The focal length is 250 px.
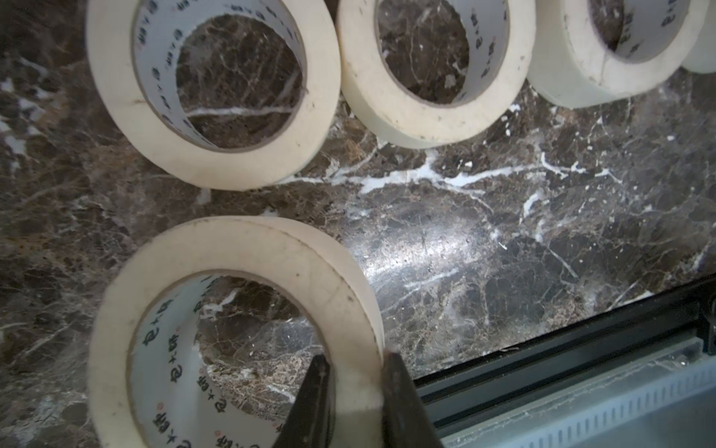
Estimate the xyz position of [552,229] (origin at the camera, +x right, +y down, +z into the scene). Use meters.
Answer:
(0.171, 0.005, 0.218)

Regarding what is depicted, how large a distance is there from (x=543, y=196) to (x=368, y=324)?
0.674ft

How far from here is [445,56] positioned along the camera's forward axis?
0.18m

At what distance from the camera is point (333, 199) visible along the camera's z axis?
179mm

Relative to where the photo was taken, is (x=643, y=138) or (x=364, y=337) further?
(x=643, y=138)

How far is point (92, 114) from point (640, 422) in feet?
1.81

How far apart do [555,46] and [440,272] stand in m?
0.16

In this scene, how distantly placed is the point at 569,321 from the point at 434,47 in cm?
26.0

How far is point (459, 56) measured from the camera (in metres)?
0.18

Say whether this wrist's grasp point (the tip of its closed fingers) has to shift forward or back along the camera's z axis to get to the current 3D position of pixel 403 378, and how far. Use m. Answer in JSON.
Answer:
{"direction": "back", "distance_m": 0.017}

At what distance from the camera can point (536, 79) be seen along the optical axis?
18.3 centimetres

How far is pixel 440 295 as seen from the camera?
0.21m

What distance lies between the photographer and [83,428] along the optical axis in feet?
0.58

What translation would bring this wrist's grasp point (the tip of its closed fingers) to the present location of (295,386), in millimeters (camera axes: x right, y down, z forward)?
(-48, 72, 105)

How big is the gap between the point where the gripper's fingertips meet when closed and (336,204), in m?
0.11

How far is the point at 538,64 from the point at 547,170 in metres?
0.08

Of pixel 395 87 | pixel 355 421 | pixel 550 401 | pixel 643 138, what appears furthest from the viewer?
pixel 550 401

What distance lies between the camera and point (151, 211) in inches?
6.29

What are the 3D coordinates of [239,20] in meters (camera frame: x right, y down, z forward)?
(-0.070, -0.114, 0.151)

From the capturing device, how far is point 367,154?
0.584 ft

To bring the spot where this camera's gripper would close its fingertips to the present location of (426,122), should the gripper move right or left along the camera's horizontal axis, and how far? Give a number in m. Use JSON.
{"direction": "right", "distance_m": 0.041}

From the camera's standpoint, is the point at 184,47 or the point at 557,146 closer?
the point at 184,47

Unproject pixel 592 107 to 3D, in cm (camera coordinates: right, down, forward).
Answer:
(19.4, -8.9, 20.4)

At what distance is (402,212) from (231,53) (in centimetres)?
14.7

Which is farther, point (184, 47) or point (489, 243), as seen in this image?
point (489, 243)

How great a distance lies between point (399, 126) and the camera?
142mm

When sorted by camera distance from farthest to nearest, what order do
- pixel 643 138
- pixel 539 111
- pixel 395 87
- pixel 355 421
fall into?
pixel 643 138 > pixel 539 111 > pixel 395 87 > pixel 355 421
